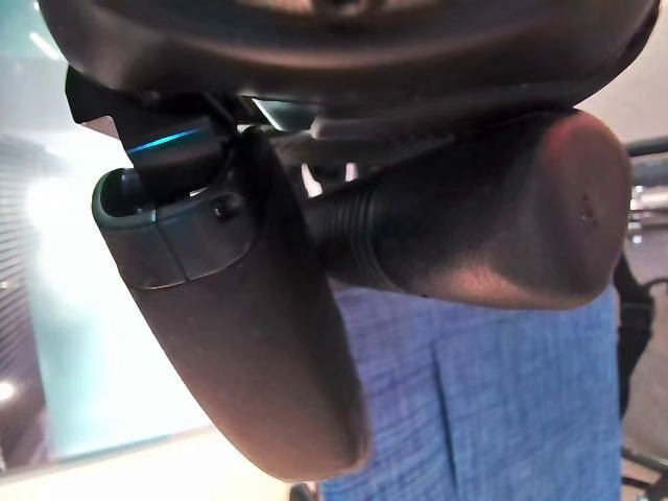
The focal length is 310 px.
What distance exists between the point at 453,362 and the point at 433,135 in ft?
0.754

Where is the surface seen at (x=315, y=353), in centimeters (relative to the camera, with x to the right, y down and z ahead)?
(-0.4, 2.0, 6.8)

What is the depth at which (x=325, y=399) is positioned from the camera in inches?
2.82

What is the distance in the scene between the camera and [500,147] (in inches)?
2.00

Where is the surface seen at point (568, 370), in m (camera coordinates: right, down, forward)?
(0.235, 0.109, 0.314)

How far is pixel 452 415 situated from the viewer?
0.788 ft

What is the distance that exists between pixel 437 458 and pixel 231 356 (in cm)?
22.7

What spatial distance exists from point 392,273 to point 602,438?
1.380 ft

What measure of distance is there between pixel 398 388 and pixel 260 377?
0.184m

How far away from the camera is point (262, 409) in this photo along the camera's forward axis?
7.0 centimetres

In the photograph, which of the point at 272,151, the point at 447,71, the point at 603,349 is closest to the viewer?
the point at 447,71

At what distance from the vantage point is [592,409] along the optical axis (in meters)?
0.324

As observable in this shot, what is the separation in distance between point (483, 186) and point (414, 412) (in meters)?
0.218

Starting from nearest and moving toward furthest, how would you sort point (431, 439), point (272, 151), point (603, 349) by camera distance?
point (272, 151)
point (431, 439)
point (603, 349)

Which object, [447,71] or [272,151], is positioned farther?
[272,151]

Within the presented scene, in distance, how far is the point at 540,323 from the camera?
0.306 m

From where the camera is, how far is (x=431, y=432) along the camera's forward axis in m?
0.230

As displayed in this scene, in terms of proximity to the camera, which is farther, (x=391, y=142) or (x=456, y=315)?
(x=456, y=315)

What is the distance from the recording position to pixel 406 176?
2.55 inches

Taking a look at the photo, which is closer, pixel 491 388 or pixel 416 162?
pixel 416 162

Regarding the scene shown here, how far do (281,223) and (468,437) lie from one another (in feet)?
0.850

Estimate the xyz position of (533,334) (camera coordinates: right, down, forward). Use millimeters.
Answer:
(191, 70, 299)

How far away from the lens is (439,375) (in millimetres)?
243
